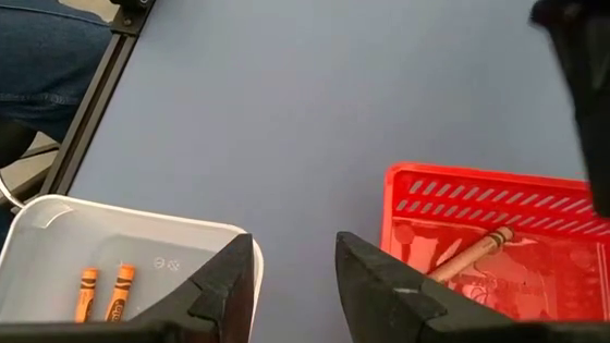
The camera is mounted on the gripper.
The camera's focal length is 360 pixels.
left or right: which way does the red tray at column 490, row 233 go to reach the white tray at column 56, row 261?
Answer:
left
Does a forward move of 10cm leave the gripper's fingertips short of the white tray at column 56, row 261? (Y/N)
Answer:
N
